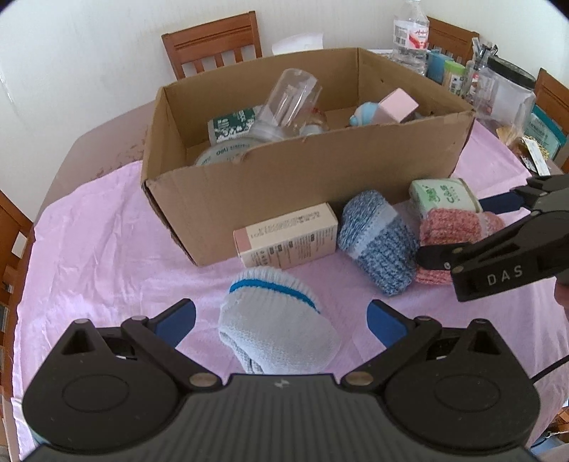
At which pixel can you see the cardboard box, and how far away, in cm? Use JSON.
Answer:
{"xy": [319, 178], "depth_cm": 18.8}

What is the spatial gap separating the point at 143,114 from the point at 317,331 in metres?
0.586

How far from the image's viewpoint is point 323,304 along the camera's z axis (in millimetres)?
204

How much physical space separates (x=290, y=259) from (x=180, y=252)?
0.111 metres

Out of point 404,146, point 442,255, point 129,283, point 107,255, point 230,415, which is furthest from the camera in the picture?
point 107,255

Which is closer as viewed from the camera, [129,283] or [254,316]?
[254,316]

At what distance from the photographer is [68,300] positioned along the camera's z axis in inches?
8.51

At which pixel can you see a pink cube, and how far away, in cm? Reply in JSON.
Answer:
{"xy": [396, 107], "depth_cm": 22.3}

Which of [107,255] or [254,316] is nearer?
[254,316]

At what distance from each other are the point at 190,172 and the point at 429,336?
149 millimetres

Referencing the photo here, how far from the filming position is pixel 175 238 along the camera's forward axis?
0.640 ft

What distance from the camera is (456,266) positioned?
0.124 metres

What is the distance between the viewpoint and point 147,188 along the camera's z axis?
0.153m

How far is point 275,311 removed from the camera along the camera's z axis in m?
0.160

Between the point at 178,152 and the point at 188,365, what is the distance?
11.17 inches

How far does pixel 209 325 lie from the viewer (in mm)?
201

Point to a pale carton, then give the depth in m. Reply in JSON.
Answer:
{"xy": [287, 236], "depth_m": 0.197}

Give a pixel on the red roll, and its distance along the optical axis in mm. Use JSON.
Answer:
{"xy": [451, 226], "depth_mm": 172}

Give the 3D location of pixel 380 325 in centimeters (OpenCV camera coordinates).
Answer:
(4.9, 4.3, 12.1)

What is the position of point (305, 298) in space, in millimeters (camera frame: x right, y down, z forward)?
(16, 41, 178)

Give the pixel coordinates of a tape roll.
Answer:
(220, 155)

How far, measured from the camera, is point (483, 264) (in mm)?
102

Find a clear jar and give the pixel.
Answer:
(287, 98)
